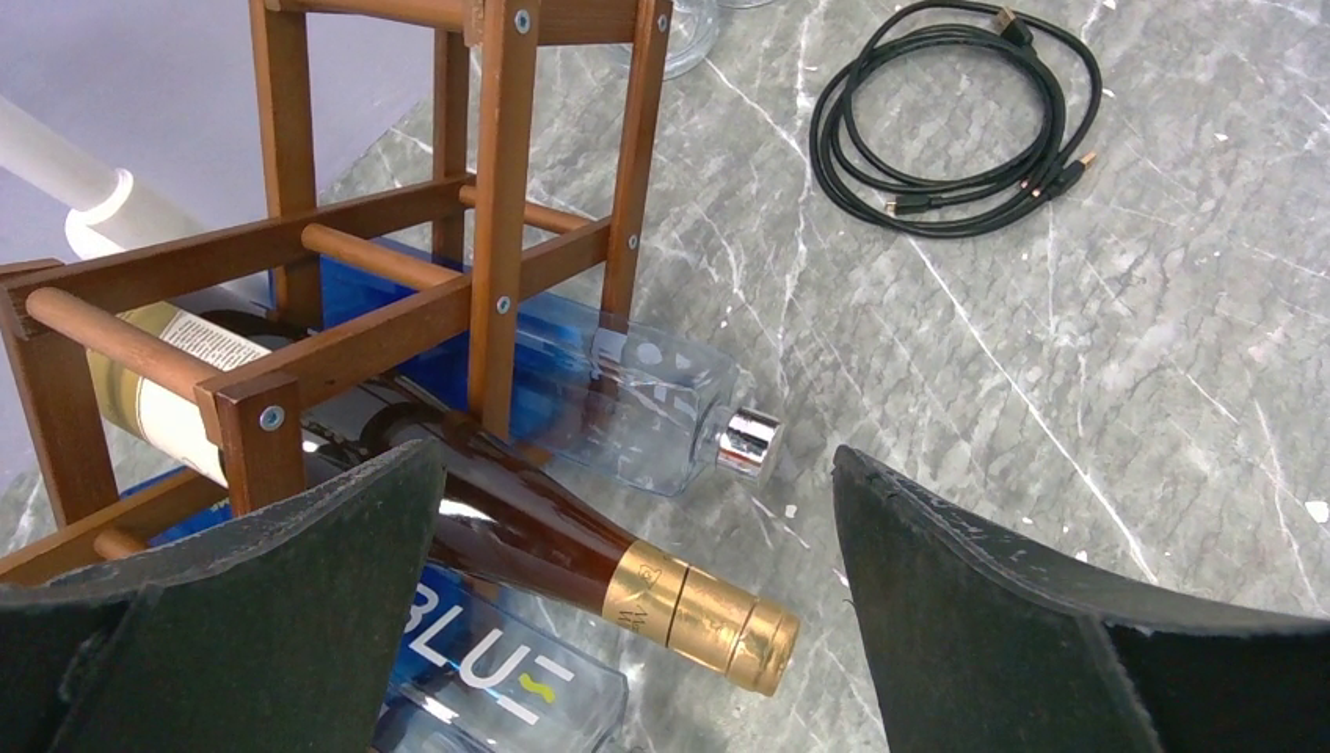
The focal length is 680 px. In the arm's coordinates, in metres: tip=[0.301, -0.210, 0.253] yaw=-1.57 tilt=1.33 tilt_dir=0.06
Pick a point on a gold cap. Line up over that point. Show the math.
Gold cap: pixel (676, 604)
Where the gripper would land: (755, 597)
Error right in the image ≈ -0.011 m
Error up in the image ≈ -0.020 m
Image right, in the arm's axes = (cos(yaw), sin(yaw)) = (cos(-1.57), sin(-1.57)) = (0.001, -1.000)
Image up, in the arm's axes = (-sin(yaw), cos(yaw)) = (1.000, 0.001)
Move = error right × image right + error up × image up = -0.011 × (0.001, -1.000) + (-0.020) × (1.000, 0.001) = (-0.020, 0.011) m
New position = tip + move = (0.301, -0.210) + (-0.020, 0.011) = (0.281, -0.199) m
Length of the move = √((-0.020)² + 0.011²) = 0.023 m
Lined up to begin with (within 0.02 m)? 0.023 ≥ 0.02, so no
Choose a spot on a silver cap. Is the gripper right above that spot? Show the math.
Silver cap: pixel (750, 438)
Where the gripper would land: (755, 597)
Error right in the image ≈ 0.010 m
Error up in the image ≈ 0.058 m
Image right, in the arm's axes = (cos(yaw), sin(yaw)) = (cos(-1.57), sin(-1.57)) = (0.001, -1.000)
Image up, in the arm's axes = (-sin(yaw), cos(yaw)) = (1.000, 0.001)
Move = error right × image right + error up × image up = 0.010 × (0.001, -1.000) + 0.058 × (1.000, 0.001) = (0.058, -0.010) m
New position = tip + move = (0.301, -0.210) + (0.058, -0.010) = (0.359, -0.220) m
Length of the move = √(0.058² + (-0.010)²) = 0.059 m
Lined up (within 0.02 m)? 0.059 ≥ 0.02, so no
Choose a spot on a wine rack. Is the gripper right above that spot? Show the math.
Wine rack: pixel (61, 301)
Where the gripper would land: (755, 597)
Error right in the image ≈ -0.201 m
Error up in the image ≈ 0.069 m
Image right, in the arm's axes = (cos(yaw), sin(yaw)) = (cos(-1.57), sin(-1.57)) = (0.001, -1.000)
Image up, in the arm's axes = (-sin(yaw), cos(yaw)) = (1.000, 0.001)
Move = error right × image right + error up × image up = -0.201 × (0.001, -1.000) + 0.069 × (1.000, 0.001) = (0.069, 0.201) m
New position = tip + move = (0.301, -0.210) + (0.069, 0.201) = (0.370, -0.009) m
Length of the move = √(0.069² + 0.201²) = 0.213 m
Lined up (within 0.02 m)? 0.213 ≥ 0.02, so no
